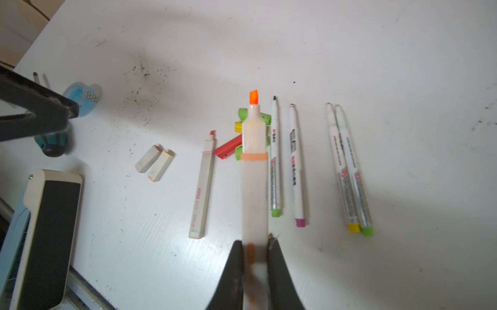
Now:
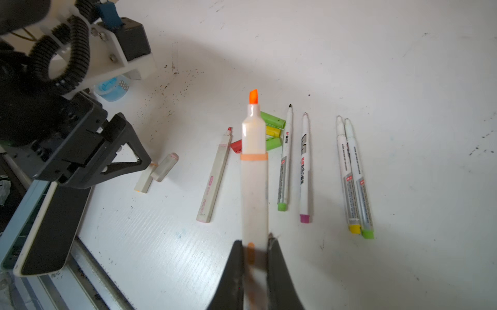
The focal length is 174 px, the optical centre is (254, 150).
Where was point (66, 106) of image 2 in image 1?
moved
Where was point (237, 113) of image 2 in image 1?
[218, 113]
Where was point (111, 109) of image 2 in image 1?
[83, 125]
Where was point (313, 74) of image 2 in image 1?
[297, 57]
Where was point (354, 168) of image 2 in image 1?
[349, 161]
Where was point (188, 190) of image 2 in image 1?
[177, 205]
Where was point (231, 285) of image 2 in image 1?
on the gripper
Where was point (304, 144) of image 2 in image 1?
[293, 141]
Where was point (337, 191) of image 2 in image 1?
[333, 188]
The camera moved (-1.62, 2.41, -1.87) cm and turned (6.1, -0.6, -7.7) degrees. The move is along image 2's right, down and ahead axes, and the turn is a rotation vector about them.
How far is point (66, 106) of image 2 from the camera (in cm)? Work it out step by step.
Same point in image 1: it moved, so can't triangulate
Depth by eye ~ 14.1 cm
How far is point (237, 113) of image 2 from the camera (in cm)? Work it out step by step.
Same point in image 1: (218, 113)
Lens distortion: small
Without the rotation = (218, 113) rotated by (-6.1, 0.6, 7.7) degrees = (224, 128)
Shift in y = 128 - 113 = 15 px
Pixels from centre = 128 - 150 = -22 px
Depth = (focal length * move down - pixels from centre * move ahead) / shift = (174 * 2.41 - (-22) * (-1.87)) / 15 = (419.34 - 41.14) / 15 = 378.2 / 15 = 25.2 cm
